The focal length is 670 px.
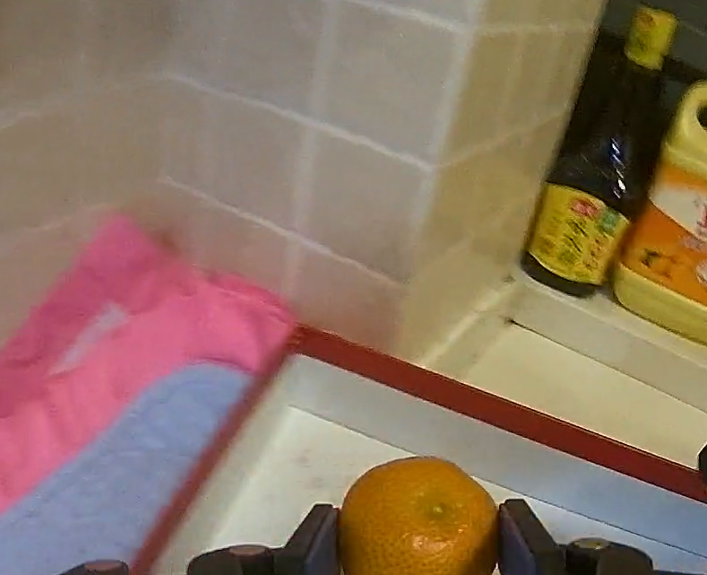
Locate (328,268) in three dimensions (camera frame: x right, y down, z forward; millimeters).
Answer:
(-15, -12, 412)

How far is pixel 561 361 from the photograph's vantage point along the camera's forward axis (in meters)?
0.59

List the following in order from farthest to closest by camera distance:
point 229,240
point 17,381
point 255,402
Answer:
point 229,240, point 17,381, point 255,402

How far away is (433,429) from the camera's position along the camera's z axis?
0.37 meters

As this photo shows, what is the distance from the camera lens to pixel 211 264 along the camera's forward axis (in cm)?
46.3

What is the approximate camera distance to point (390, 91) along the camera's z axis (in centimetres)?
34.4

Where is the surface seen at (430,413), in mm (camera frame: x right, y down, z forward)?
(42, 70, 365)

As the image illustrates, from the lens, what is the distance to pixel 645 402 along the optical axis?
1.809 feet

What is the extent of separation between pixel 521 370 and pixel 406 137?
288 millimetres

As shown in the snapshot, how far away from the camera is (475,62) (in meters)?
0.33

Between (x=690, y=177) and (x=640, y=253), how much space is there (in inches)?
3.43

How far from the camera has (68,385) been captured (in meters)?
0.38

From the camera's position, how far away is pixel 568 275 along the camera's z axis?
1.934 ft

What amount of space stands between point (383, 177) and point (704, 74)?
1.133 feet

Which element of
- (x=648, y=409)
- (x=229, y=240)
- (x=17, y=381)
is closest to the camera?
(x=17, y=381)

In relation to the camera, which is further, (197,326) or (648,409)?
(648,409)

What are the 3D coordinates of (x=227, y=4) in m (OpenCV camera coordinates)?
(-0.078, -0.171, 0.373)

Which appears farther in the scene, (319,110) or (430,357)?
(430,357)

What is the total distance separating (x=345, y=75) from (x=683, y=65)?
1.119ft

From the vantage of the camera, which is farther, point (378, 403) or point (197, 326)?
point (197, 326)

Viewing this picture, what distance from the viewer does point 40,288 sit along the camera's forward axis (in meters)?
0.39

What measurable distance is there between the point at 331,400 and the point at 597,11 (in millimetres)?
376

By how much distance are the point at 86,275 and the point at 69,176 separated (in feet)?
0.23
